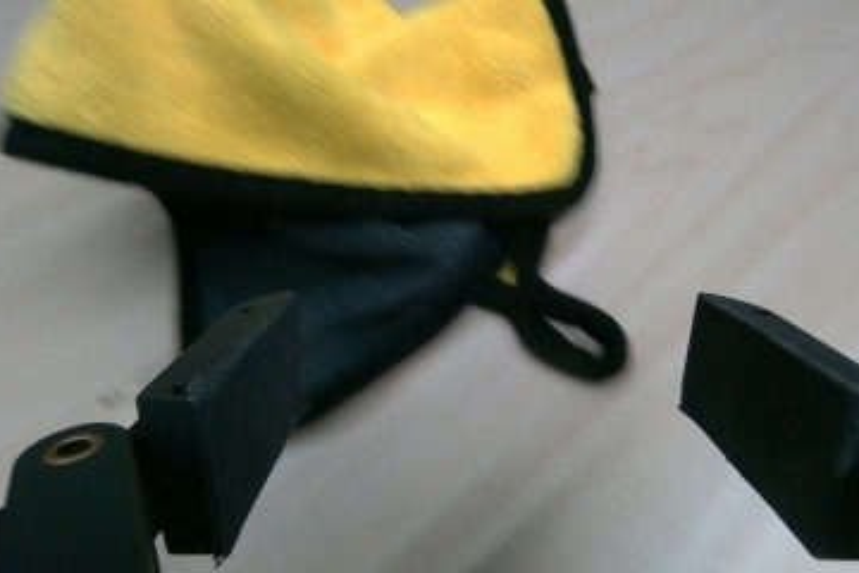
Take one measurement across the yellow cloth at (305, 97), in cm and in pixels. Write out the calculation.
Real span ≈ 18.1 cm
Edges: (5, 97), (576, 97)
Apparent span = 576 - 5 = 571 px
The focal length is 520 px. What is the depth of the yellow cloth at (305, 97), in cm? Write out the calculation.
Distance = focal length * real span / apparent span = 520 * 18.1 / 571 = 16.5 cm
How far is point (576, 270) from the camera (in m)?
0.188
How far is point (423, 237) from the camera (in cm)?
17.0
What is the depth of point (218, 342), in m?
0.077
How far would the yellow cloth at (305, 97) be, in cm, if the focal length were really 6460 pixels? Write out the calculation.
Distance = focal length * real span / apparent span = 6460 * 18.1 / 571 = 204.8 cm
